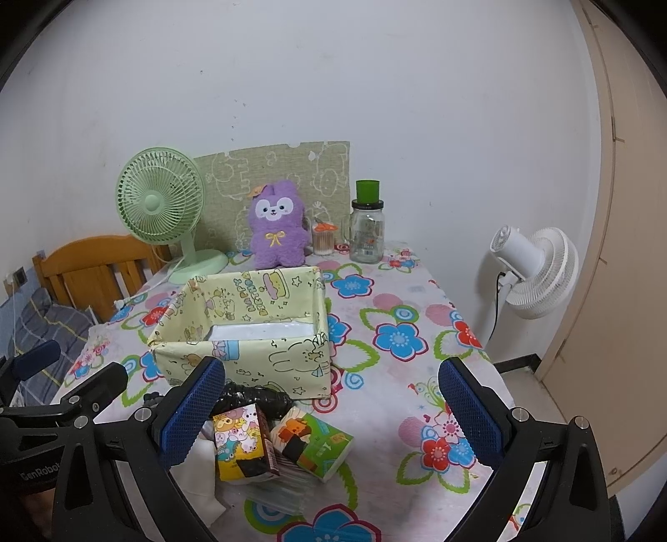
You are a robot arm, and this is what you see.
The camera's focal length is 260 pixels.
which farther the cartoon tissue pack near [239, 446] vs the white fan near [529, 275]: The white fan
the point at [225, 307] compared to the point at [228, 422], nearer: The point at [228, 422]
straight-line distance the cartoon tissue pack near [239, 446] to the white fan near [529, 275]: 29.7 inches
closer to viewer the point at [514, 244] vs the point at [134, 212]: The point at [134, 212]
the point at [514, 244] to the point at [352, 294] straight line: 18.1 inches
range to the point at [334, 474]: 7.7 inches
